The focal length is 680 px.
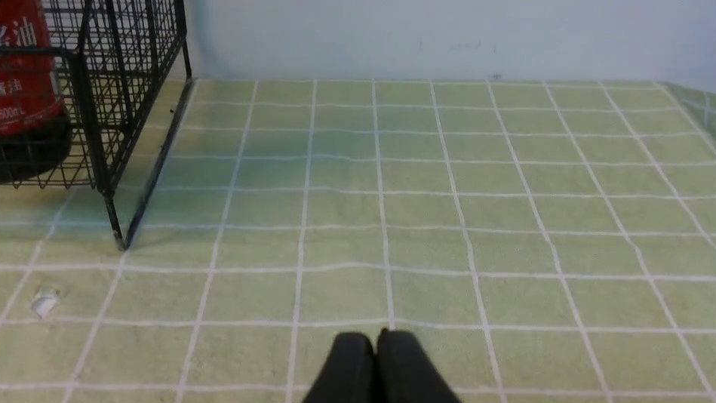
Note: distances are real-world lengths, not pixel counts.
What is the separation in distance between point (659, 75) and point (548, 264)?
30.0 cm

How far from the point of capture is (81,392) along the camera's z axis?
309 millimetres

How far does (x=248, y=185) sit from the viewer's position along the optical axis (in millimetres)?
450

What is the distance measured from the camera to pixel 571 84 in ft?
1.945

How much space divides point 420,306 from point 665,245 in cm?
16.0

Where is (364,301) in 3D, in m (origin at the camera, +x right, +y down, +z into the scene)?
(0.004, 0.053, 0.361)

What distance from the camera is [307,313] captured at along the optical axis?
13.89 inches

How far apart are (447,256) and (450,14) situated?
25.2cm

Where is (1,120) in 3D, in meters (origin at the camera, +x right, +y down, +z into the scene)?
(-0.188, -0.043, 0.362)

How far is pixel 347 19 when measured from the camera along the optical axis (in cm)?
56.2

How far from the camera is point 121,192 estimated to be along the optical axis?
43.7 cm

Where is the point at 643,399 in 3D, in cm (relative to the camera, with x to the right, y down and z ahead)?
(13.0, 9.0, 31.4)

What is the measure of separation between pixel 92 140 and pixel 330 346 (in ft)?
0.528

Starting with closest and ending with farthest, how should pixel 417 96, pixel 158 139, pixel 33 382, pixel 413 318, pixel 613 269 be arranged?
pixel 33 382
pixel 413 318
pixel 613 269
pixel 158 139
pixel 417 96

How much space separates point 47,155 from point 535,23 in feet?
1.282

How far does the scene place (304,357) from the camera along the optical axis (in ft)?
1.080

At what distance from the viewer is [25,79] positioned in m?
0.358

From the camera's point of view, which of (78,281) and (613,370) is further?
(78,281)

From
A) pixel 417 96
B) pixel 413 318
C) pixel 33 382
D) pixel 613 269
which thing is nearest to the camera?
pixel 33 382

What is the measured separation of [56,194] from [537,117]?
35.4 cm

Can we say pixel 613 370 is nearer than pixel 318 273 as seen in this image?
Yes

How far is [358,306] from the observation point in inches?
14.14
